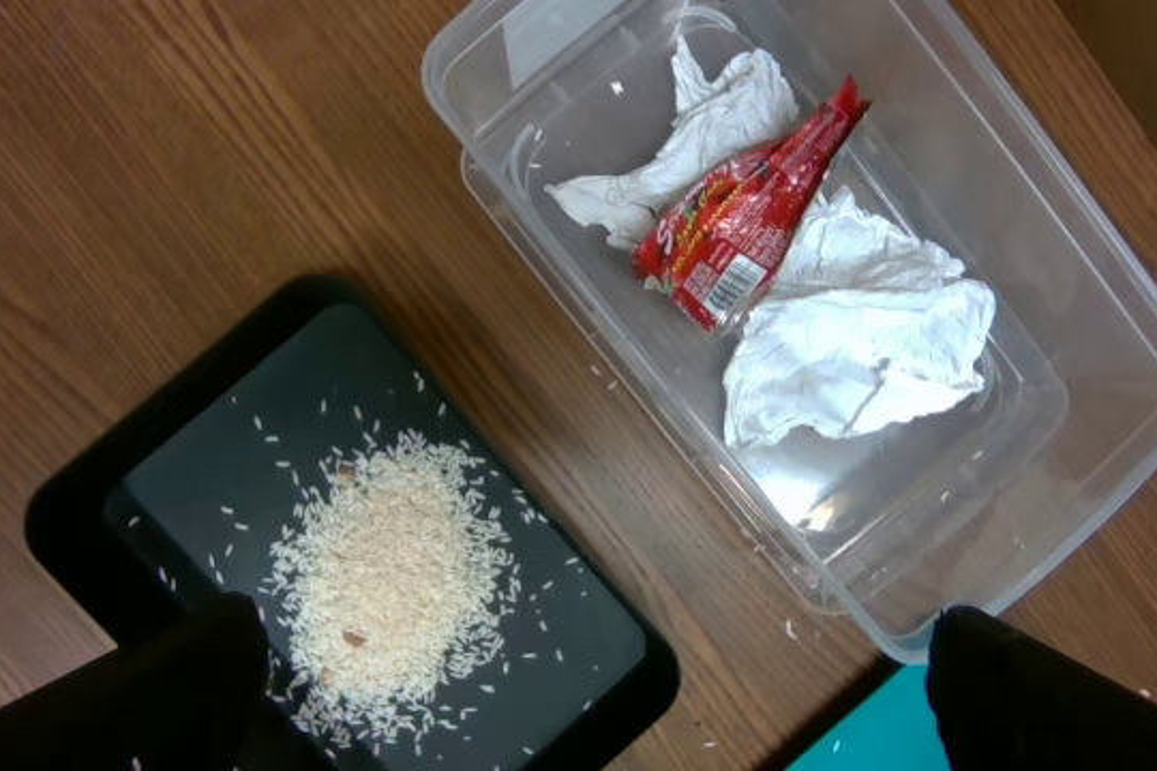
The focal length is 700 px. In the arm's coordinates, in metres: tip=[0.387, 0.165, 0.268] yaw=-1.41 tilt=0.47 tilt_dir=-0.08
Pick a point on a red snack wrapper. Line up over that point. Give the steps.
Red snack wrapper: at (714, 249)
Going straight down, the gripper lands at: (535, 452)
Gap right in the image ≈ 0.087 m
Gap up in the image ≈ 0.103 m
Image right, in the arm's axes = (cos(yaw), sin(yaw)) = (cos(-1.41), sin(-1.41)) = (0.160, -0.987)
Image up, in the arm's axes = (-sin(yaw), cos(yaw)) = (0.987, 0.160)
Move = gap right × image right + gap up × image up = 0.087 × (0.160, -0.987) + 0.103 × (0.987, 0.160) = (0.116, -0.069) m
New position = tip + move = (0.387, 0.165) + (0.116, -0.069) = (0.503, 0.096) m
Length of the move = √(0.116² + (-0.069)²) = 0.135 m
Lined up to begin with (within 0.02 m)? 0.135 ≥ 0.02, so no
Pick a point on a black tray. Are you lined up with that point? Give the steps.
Black tray: at (129, 521)
Going straight down, the gripper lands at: (535, 452)
Gap right in the image ≈ -0.200 m
Gap up in the image ≈ -0.035 m
Image right, in the arm's axes = (cos(yaw), sin(yaw)) = (cos(-1.41), sin(-1.41)) = (0.160, -0.987)
Image up, in the arm's axes = (-sin(yaw), cos(yaw)) = (0.987, 0.160)
Move = gap right × image right + gap up × image up = -0.200 × (0.160, -0.987) + (-0.035) × (0.987, 0.160) = (-0.067, 0.192) m
New position = tip + move = (0.387, 0.165) + (-0.067, 0.192) = (0.320, 0.357) m
Length of the move = √((-0.067)² + 0.192²) = 0.203 m
Lined up (within 0.02 m)? 0.203 ≥ 0.02, so no
